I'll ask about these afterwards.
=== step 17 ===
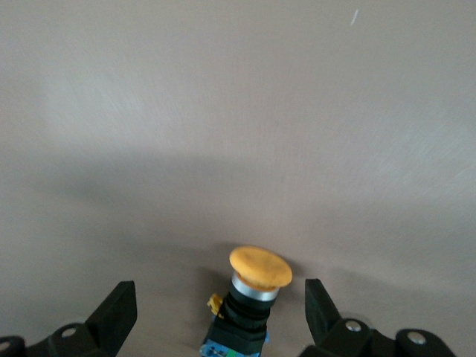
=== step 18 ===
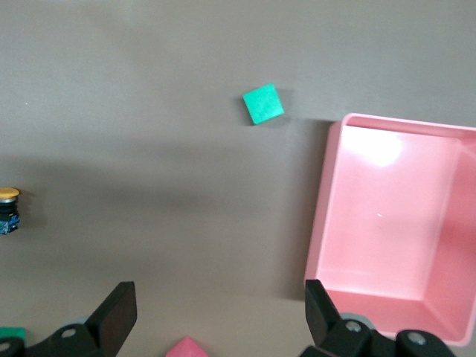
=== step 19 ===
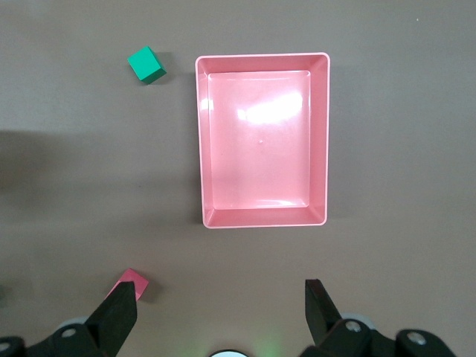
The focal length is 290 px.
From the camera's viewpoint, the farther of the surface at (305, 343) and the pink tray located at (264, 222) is the surface at (305, 343).
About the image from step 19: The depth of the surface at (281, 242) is 67.2 centimetres.
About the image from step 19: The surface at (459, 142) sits 62.8 centimetres from the camera.
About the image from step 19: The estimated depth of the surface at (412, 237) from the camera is 66.8 centimetres.
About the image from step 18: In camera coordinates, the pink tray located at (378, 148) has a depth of 48.2 centimetres.
